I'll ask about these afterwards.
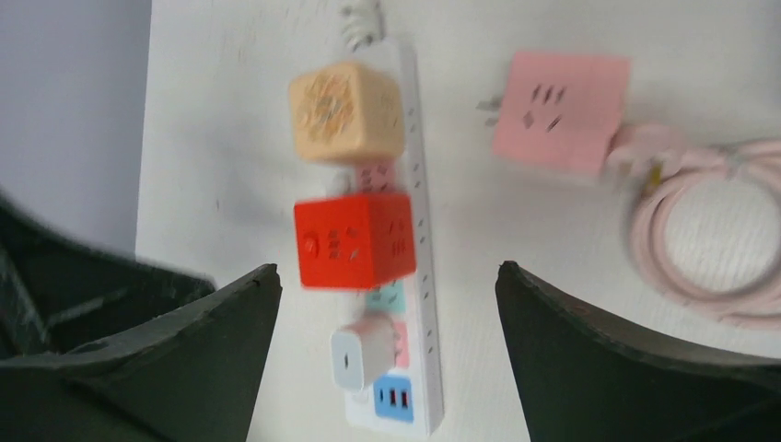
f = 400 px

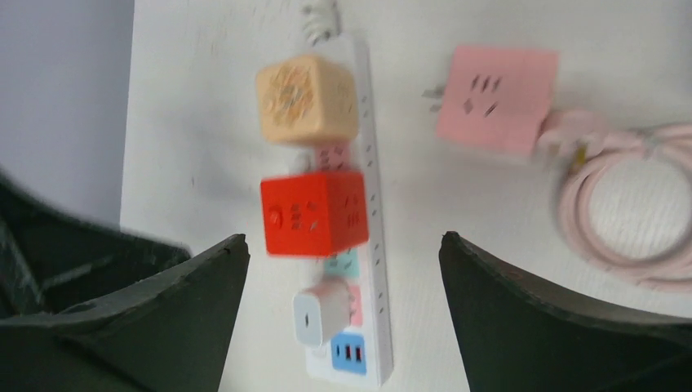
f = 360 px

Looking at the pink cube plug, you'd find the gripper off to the left in this shot.
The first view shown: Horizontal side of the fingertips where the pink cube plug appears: right
